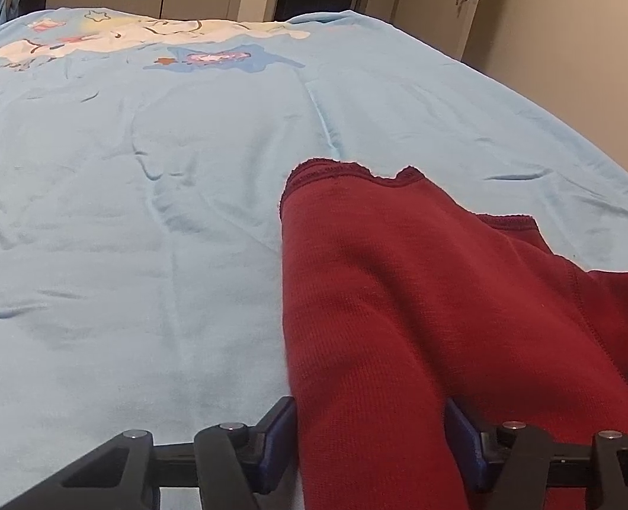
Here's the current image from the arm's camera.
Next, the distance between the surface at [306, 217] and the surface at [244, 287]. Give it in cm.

Around 4.6 cm

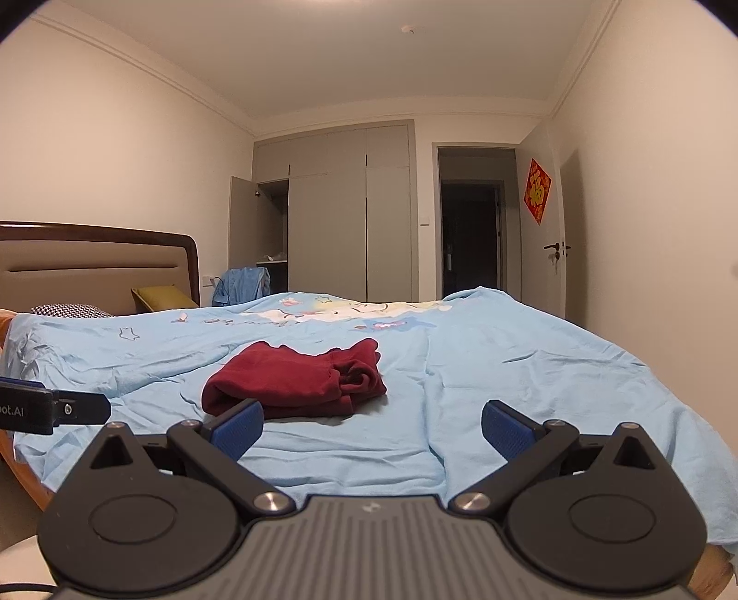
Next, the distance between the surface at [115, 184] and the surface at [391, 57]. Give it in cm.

Around 244.6 cm

